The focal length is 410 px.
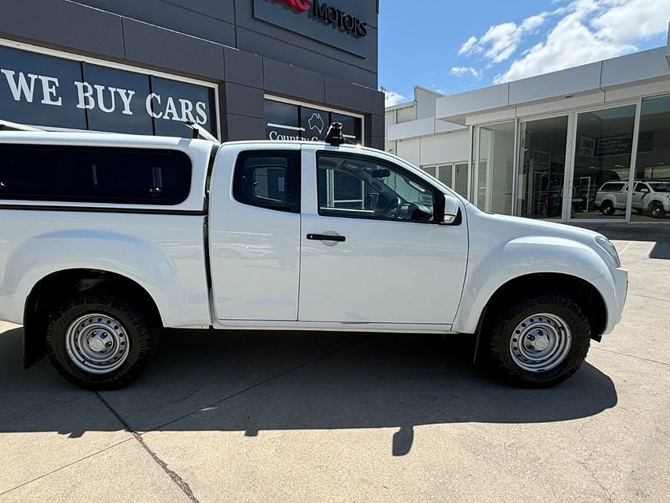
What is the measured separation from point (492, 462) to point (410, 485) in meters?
0.60

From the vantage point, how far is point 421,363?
4189 millimetres

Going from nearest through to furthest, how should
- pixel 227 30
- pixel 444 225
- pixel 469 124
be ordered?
pixel 444 225, pixel 227 30, pixel 469 124

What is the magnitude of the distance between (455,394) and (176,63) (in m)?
7.58

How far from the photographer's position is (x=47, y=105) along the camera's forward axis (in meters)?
6.35

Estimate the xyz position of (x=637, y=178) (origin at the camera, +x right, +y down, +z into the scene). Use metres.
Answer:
(10.86, -2.64, 16.54)

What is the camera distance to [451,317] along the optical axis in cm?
366

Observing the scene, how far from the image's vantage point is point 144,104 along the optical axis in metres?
7.57

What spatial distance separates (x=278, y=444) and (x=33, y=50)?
23.7ft

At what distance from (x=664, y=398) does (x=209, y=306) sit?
3.79 meters

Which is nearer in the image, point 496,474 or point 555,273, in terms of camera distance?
point 496,474

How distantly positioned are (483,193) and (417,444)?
18571 mm

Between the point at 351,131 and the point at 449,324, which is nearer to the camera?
the point at 449,324

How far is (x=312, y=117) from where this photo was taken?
1104cm

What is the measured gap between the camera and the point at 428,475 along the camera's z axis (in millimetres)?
2524

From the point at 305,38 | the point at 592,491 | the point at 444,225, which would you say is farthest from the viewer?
the point at 305,38

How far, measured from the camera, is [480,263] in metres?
3.57

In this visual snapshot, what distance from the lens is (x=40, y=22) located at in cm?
599

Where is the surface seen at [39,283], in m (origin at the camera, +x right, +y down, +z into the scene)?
(-2.49, 0.27, 3.17)

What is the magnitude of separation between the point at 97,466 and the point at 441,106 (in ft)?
62.0

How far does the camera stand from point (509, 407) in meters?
3.40

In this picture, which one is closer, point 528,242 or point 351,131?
point 528,242

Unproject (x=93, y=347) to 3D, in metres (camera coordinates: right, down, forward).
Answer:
(-2.09, 0.82, 3.30)
